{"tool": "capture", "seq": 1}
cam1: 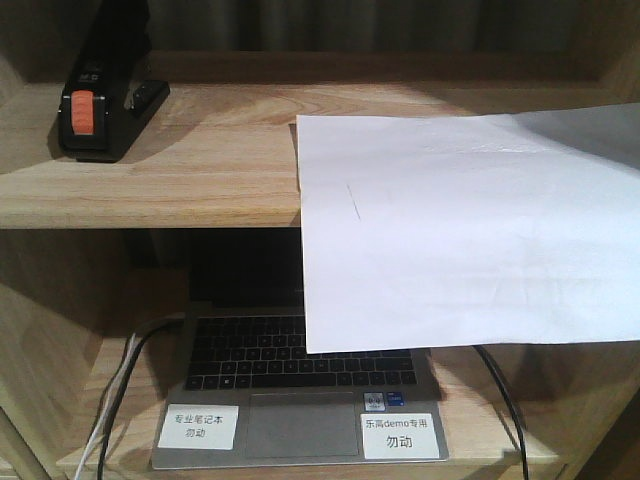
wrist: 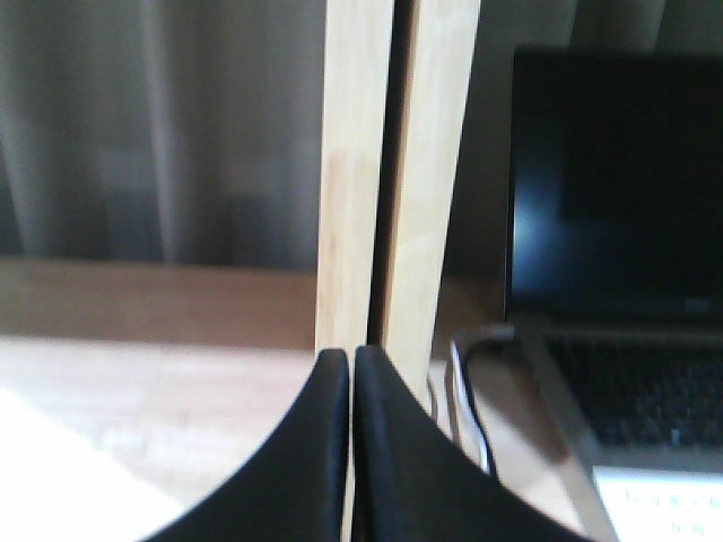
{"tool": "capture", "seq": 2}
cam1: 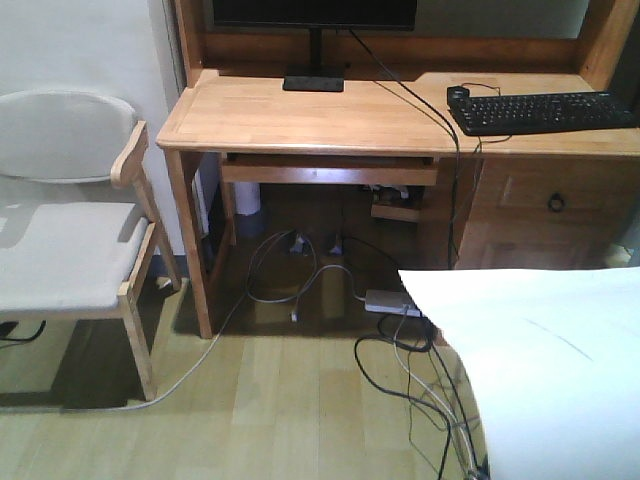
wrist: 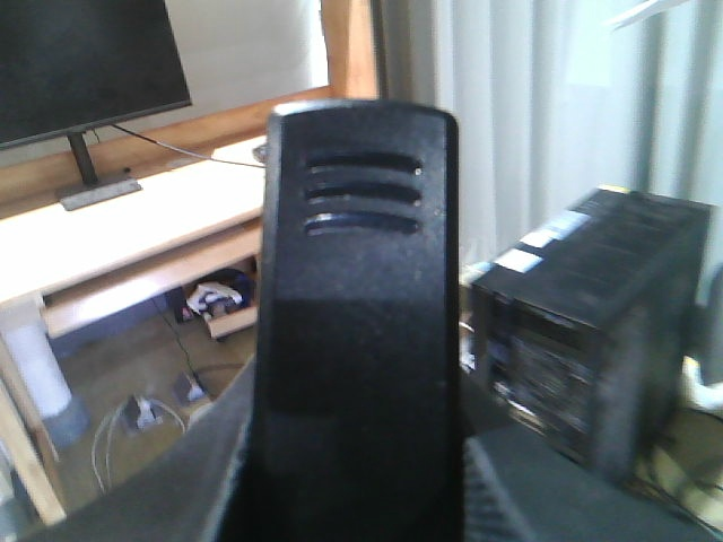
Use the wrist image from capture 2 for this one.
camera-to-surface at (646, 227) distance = 113.4 centimetres.
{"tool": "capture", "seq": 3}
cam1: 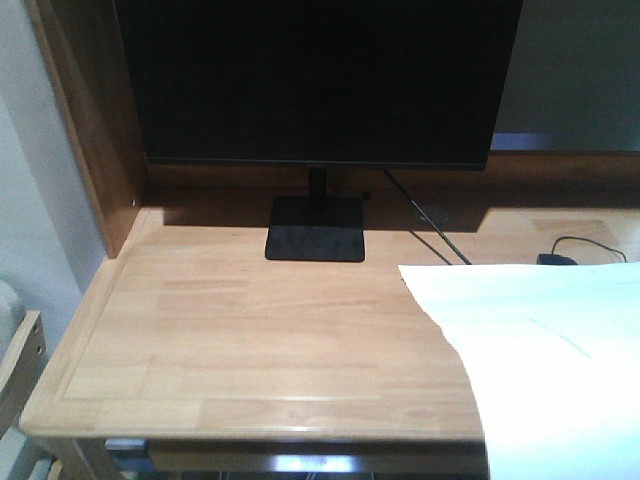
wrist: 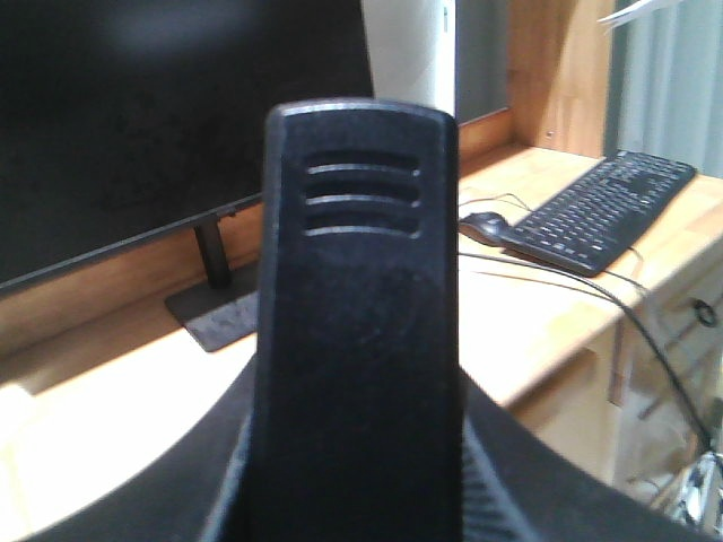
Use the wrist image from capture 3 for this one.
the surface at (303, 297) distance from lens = 8.8 centimetres.
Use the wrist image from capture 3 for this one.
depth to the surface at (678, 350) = 87.1 centimetres.
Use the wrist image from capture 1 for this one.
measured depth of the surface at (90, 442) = 30.4 centimetres.
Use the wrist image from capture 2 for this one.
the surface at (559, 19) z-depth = 144.5 centimetres.
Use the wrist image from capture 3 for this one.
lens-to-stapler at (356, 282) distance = 8.9 centimetres.
